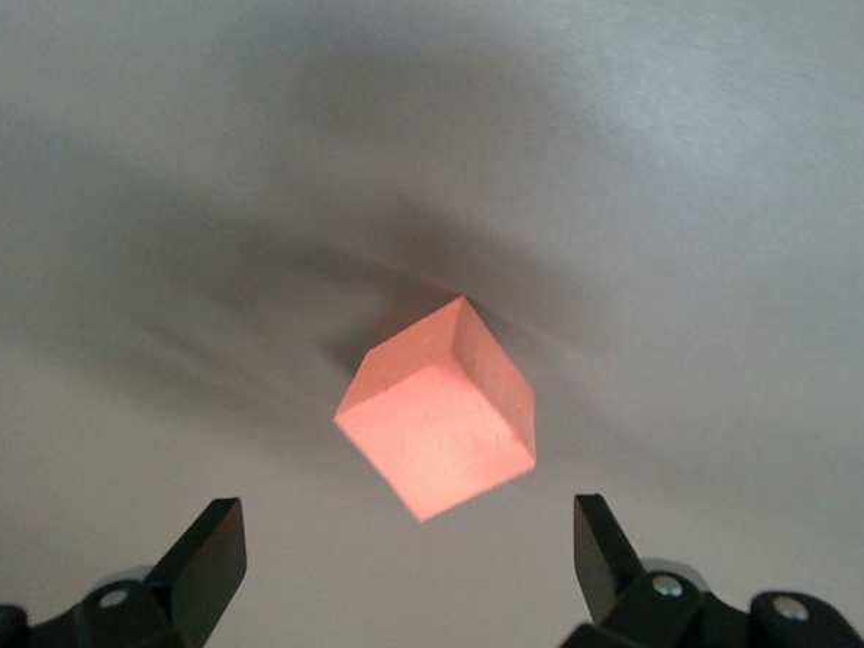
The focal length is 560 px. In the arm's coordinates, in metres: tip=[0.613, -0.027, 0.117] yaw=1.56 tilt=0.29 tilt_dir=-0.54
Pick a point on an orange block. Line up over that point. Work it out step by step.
Orange block: at (435, 408)
Going straight down, the gripper lands at: (436, 415)
Gap right in the picture ≈ 0.000 m
Gap up in the picture ≈ 0.004 m
Picture right, in the arm's axes = (cos(yaw), sin(yaw)) = (cos(1.56), sin(1.56)) = (0.011, 1.000)
Picture up, in the arm's axes = (-sin(yaw), cos(yaw)) = (-1.000, 0.011)
Move = gap right * picture right + gap up * picture up = 0.000 * (0.011, 1.000) + 0.004 * (-1.000, 0.011) = (-0.004, 0.000) m
New position = tip + move = (0.613, -0.027) + (-0.004, 0.000) = (0.609, -0.027) m
Distance to move = sqrt((-0.004)^2 + 0.000^2) = 0.004 m
Lined up already (within 0.02 m)? 0.004 < 0.02, so yes
